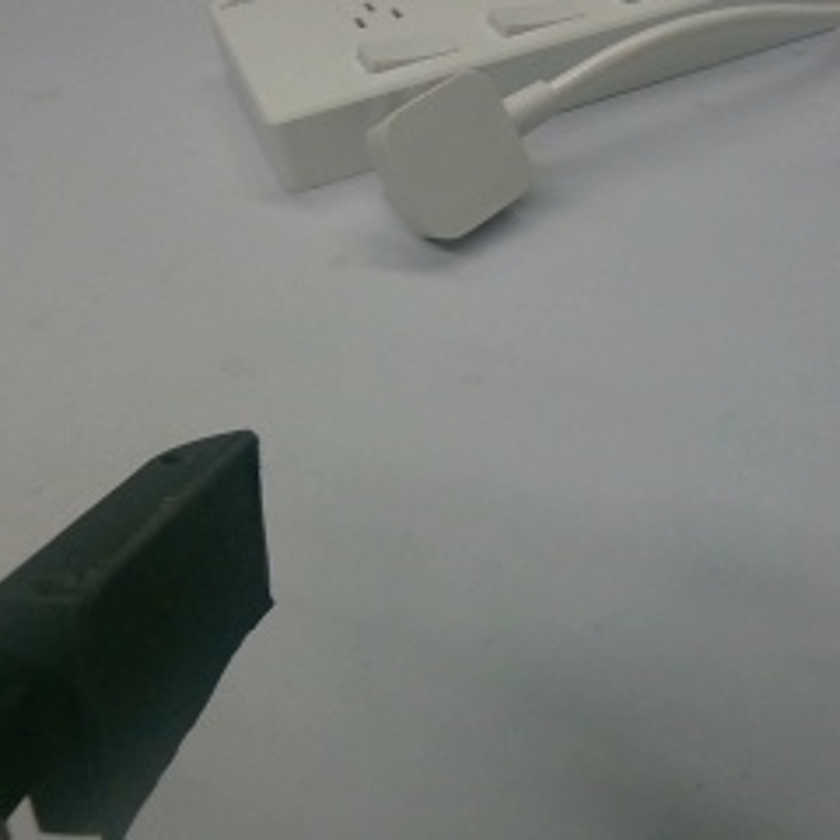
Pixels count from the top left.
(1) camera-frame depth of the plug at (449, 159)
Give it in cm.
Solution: ~20.1 centimeters
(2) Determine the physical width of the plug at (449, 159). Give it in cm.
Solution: ~4.0 centimeters
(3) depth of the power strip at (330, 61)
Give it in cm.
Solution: ~23.5 centimeters
